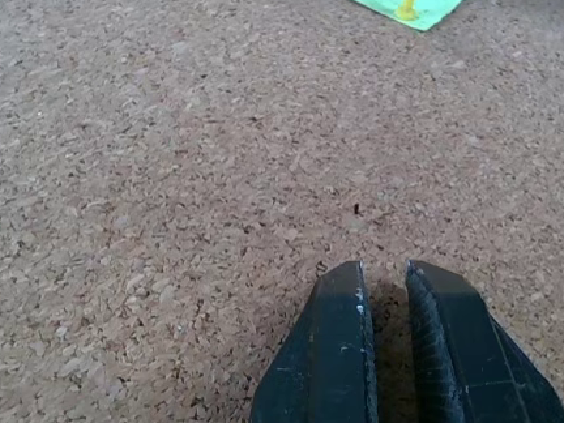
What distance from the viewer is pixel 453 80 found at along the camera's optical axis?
0.156m

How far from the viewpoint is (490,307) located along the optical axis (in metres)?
0.104

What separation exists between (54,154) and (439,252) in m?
0.090

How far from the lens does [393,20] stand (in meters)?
0.176

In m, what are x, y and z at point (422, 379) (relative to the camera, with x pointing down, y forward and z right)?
(0.028, 0.084, 0.024)

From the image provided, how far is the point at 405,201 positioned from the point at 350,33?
7.2 cm

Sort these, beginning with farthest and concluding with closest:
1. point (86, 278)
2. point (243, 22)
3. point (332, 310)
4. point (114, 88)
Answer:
point (243, 22) → point (114, 88) → point (86, 278) → point (332, 310)

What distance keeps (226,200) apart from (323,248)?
0.97 inches

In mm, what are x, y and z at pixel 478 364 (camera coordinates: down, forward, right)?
(21, 67, 27)

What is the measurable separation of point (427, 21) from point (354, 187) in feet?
0.287

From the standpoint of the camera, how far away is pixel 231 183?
122 millimetres

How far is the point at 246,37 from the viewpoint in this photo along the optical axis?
161 mm

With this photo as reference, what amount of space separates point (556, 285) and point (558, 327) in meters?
0.011

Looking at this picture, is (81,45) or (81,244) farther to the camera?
(81,45)

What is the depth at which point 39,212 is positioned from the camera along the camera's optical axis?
0.113 meters

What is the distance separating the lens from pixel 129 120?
13.3 centimetres

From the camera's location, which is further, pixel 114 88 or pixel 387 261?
pixel 114 88

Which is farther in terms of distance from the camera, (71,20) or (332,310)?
(71,20)

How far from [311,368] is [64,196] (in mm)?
72

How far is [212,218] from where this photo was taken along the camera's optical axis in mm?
115

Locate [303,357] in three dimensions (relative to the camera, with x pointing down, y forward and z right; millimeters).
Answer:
(22, 76, 3)

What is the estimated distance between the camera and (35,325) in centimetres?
9.7

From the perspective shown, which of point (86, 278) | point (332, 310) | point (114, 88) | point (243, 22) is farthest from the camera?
point (243, 22)
